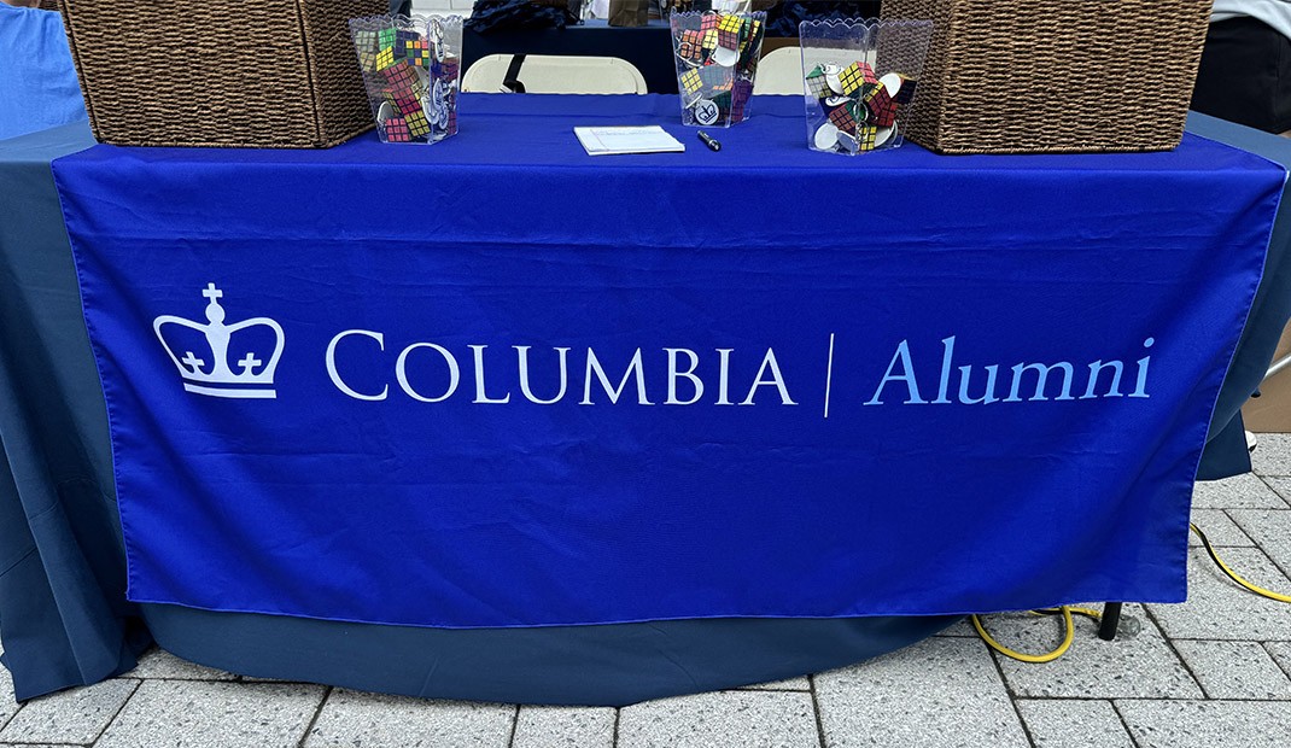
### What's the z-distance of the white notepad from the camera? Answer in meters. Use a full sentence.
The camera sees the white notepad at a depth of 1.81 m.

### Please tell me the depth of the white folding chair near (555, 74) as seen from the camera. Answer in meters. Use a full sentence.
The scene depth at the white folding chair near (555, 74) is 2.91 m.

